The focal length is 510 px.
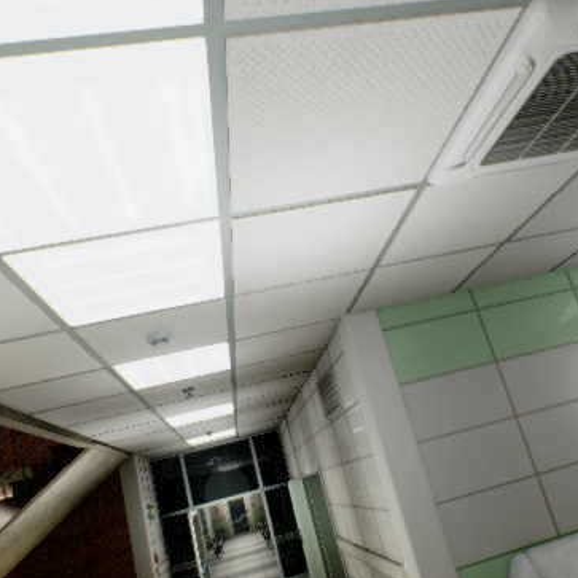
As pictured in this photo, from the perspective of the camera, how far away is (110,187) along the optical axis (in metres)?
2.00

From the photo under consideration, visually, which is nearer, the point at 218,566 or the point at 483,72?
the point at 483,72

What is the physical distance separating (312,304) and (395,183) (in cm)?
156

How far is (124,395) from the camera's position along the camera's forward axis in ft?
16.6

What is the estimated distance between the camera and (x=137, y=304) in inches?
121

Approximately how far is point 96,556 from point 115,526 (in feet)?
1.89

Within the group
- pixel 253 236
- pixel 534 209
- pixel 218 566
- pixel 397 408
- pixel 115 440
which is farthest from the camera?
pixel 218 566

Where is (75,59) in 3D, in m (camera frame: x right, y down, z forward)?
(-0.57, -0.60, 1.47)

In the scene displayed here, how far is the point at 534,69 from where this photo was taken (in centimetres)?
189

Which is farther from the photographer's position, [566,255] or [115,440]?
[115,440]

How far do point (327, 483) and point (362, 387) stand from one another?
329 cm

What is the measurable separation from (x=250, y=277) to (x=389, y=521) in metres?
2.64

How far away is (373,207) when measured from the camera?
8.79 feet

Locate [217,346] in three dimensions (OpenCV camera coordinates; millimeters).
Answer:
(-599, 505, 4282)

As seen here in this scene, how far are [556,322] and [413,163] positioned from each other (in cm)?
304

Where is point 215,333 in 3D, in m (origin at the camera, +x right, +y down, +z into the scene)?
(-0.56, 0.37, 3.95)

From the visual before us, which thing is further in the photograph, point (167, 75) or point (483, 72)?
point (483, 72)

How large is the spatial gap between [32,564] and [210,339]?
7378mm

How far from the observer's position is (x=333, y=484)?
645cm

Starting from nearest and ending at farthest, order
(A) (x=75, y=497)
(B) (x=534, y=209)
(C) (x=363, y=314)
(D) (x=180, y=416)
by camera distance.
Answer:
(B) (x=534, y=209)
(C) (x=363, y=314)
(D) (x=180, y=416)
(A) (x=75, y=497)

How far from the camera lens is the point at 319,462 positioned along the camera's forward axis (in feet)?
23.6

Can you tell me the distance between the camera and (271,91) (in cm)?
175

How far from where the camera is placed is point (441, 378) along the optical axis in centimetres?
429
